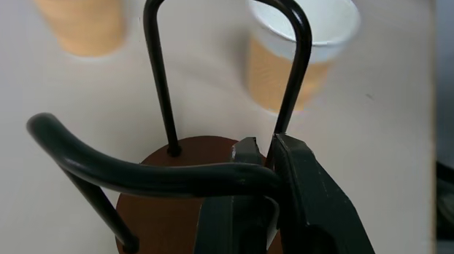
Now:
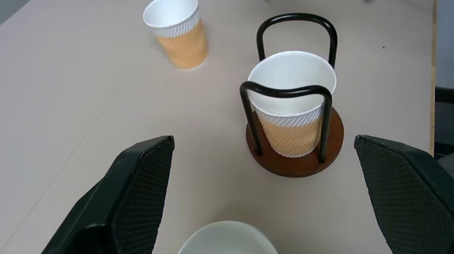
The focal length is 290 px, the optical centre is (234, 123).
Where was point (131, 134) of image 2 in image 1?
out of view
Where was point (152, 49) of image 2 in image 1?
[36, 12]
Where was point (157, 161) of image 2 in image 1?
on the gripper
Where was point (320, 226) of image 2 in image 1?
out of view
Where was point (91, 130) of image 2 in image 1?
out of view
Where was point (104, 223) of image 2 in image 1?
on the gripper
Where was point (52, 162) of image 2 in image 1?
out of view
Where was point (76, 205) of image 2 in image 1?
on the gripper
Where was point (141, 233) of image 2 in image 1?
on the gripper
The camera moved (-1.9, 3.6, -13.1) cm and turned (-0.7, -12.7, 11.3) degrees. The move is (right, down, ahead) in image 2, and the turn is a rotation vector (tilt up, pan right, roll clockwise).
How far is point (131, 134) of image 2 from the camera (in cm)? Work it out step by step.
In image 1: out of view, so can't triangulate
Estimated depth ≈ 36.8 cm
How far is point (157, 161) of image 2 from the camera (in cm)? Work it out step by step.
In image 1: it moves with the camera, so can't triangulate
Estimated depth ≈ 8.7 cm
